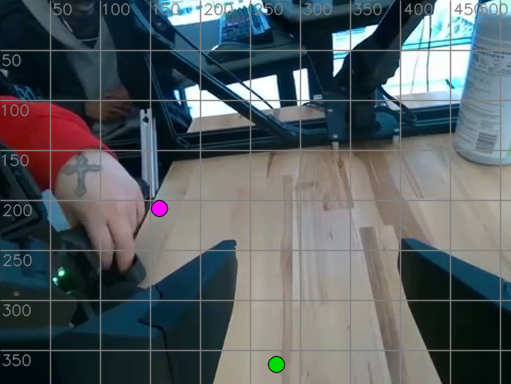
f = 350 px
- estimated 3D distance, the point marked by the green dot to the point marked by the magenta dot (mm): 319
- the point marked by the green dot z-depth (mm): 324
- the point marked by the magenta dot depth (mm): 560
